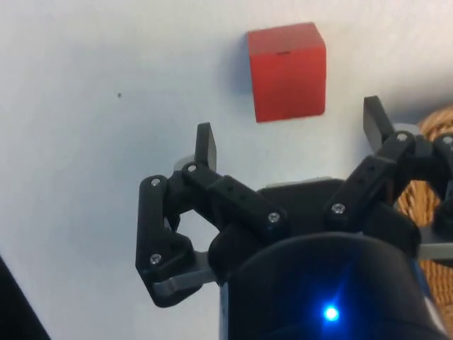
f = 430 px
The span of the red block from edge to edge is 2 inches.
